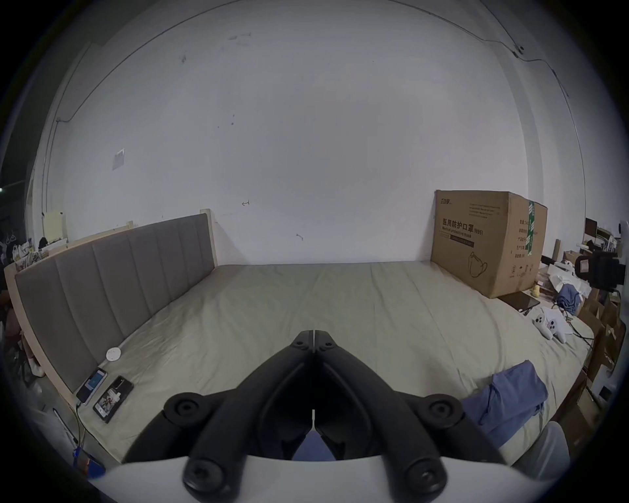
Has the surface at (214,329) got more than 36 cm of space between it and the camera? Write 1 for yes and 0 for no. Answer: 1
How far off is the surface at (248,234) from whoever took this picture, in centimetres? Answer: Roughly 113.7 cm.
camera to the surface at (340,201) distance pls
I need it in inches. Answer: Roughly 42.7 in.
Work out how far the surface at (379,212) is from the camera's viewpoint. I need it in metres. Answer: Roughly 1.099 m.
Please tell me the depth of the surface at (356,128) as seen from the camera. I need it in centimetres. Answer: Roughly 95.2 cm.
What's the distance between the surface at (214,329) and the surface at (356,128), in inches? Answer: Roughly 48.7 in.
